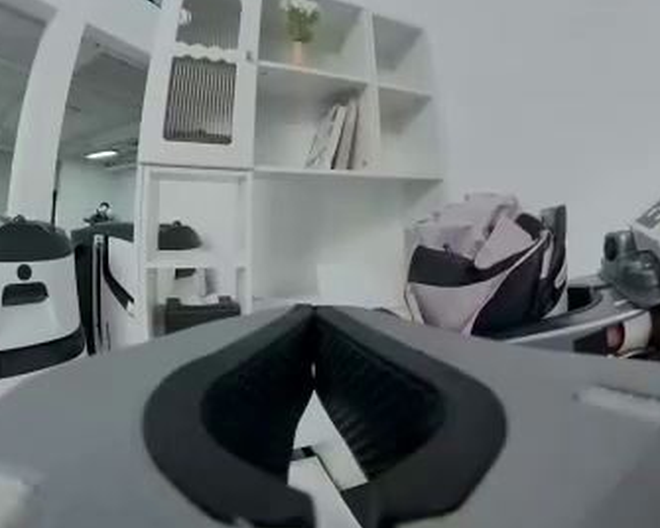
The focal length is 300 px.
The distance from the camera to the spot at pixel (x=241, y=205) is 0.827 m.
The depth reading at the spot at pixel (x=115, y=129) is 3.945 m.
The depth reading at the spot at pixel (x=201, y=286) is 1.686 m.
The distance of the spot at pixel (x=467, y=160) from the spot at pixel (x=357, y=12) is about 0.691 m.
